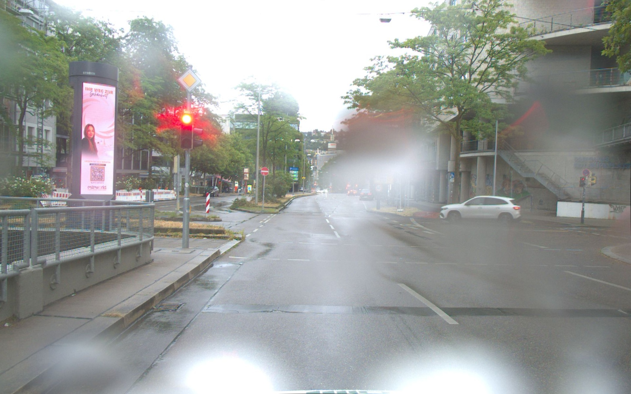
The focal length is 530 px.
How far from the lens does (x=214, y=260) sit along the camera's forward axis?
11.5m

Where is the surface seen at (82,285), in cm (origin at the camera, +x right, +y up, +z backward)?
(-321, -118, -715)

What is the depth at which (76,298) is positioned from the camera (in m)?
6.72

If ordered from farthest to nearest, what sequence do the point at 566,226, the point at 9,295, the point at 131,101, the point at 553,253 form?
the point at 131,101 > the point at 566,226 > the point at 553,253 > the point at 9,295

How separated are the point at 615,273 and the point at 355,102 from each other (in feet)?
120

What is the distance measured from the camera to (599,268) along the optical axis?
1169cm

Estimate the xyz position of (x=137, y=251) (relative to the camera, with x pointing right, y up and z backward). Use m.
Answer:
(-3.18, -0.96, -9.22)

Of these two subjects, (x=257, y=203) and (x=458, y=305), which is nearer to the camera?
(x=458, y=305)

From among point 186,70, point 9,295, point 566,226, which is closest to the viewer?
point 9,295

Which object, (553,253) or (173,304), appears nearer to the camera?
(173,304)

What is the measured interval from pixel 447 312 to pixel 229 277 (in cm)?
420

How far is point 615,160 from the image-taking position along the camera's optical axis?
124 feet

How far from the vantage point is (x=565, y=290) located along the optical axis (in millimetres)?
8762

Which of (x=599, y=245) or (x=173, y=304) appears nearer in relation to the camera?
(x=173, y=304)

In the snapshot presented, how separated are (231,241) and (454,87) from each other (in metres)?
18.7

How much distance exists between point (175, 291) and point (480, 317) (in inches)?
175

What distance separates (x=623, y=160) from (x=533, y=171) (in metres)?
6.11

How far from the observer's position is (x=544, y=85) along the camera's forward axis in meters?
42.2

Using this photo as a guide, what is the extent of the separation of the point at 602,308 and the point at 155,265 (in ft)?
23.7

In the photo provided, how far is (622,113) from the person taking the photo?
4078 cm

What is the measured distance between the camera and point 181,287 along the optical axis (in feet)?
27.5

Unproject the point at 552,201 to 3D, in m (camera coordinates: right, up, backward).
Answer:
(17.92, -0.55, -41.03)

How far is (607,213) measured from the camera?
36.2 metres
